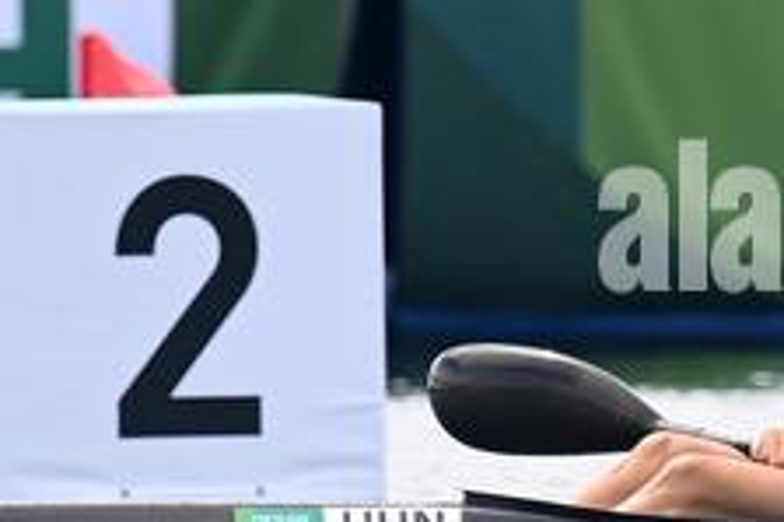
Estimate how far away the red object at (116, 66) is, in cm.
1424.2
